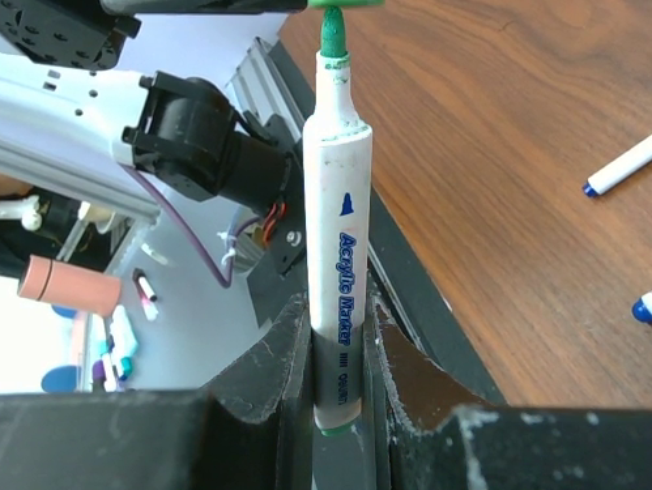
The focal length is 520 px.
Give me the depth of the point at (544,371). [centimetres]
25.0

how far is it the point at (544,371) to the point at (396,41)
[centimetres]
31.1

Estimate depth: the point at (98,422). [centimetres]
3.4

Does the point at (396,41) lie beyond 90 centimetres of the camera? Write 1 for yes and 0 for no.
0

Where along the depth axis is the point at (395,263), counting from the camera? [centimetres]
35.9

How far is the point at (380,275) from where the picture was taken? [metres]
0.369

